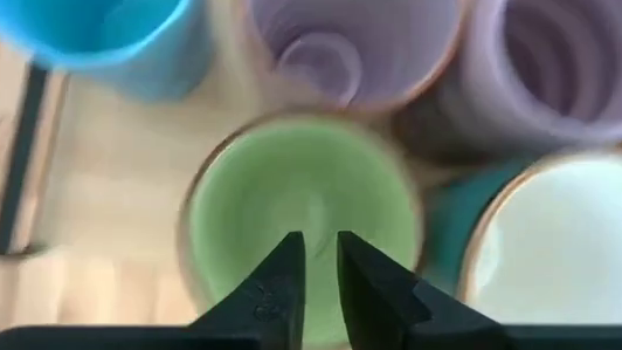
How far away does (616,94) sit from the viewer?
17.1 cm

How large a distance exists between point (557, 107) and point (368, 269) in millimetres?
167

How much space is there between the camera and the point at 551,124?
14.6cm

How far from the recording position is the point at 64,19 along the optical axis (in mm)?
189

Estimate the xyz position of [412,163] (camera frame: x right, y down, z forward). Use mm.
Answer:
(65, -8, 252)

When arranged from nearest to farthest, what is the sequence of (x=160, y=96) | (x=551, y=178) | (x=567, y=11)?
1. (x=551, y=178)
2. (x=567, y=11)
3. (x=160, y=96)

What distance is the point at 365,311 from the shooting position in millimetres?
80

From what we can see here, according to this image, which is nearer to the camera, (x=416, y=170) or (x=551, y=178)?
(x=551, y=178)

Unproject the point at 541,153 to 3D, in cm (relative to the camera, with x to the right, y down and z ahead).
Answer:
(9.5, -0.9, 16.2)

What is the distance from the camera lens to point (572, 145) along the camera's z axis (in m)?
0.151

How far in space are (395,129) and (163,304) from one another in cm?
28.3

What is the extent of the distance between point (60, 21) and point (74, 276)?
0.270 m

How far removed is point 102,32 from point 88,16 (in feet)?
0.051

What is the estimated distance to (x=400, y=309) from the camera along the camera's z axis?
64 mm

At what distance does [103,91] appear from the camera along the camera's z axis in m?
0.237

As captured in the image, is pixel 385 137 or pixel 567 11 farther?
pixel 385 137

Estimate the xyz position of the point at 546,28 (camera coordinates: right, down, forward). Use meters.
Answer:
(0.111, -0.069, 0.186)

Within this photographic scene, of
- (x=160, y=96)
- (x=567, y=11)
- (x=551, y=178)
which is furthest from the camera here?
(x=160, y=96)

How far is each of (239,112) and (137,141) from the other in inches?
2.69

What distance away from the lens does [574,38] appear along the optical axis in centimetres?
17.9

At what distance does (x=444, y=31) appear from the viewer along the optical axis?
0.156 metres

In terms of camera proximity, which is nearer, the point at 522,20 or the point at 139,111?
the point at 522,20

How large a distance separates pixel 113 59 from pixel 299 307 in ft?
0.382
